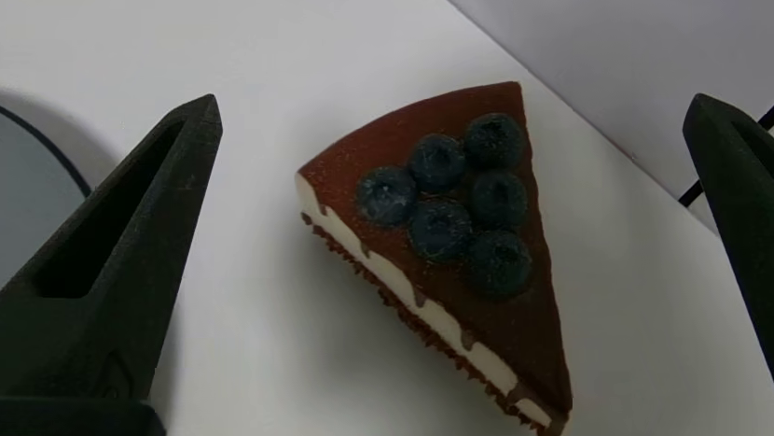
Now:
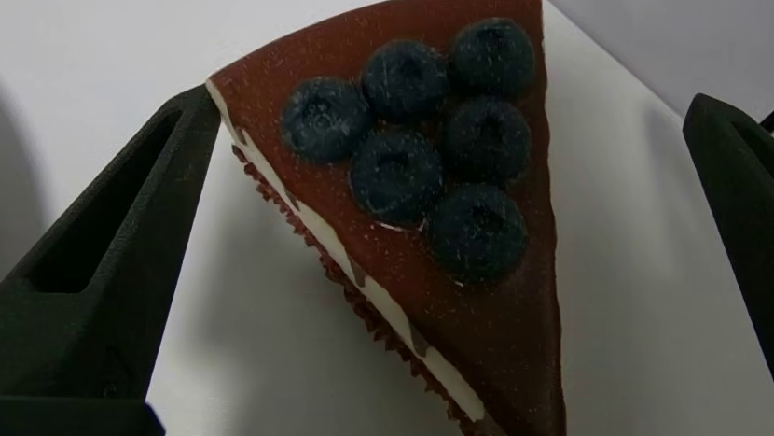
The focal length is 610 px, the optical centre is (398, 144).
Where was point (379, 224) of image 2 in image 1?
[432, 264]
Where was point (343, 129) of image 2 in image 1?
[402, 202]
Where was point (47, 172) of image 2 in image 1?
hidden
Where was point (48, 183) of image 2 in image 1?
hidden
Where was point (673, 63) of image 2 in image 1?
[634, 132]
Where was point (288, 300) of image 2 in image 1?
[345, 322]
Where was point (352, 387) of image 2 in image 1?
[396, 387]
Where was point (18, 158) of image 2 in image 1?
hidden
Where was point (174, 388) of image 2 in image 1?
[262, 391]
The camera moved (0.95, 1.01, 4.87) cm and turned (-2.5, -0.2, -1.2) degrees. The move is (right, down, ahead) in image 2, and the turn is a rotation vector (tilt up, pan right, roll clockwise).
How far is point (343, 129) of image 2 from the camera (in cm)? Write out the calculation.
Same point in image 1: (402, 202)
Lens distortion: small
Corrected for the turn = (402, 202) rotated by (2.5, 0.2, 1.2) degrees = (403, 175)
Shift in x = 403 - 343 = 60 px
Pixels from centre = 403 - 398 = 5 px
Depth = (focal length * move right - pixels from centre * move ahead) / shift = (610 * 0.95 - 5 * 4.87) / 60 = (579.5 - 24.35) / 60 = 555.15 / 60 = 9.3 cm
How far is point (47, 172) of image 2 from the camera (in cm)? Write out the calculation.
Same point in image 1: hidden, so can't triangulate
Depth ~ 15.2 cm
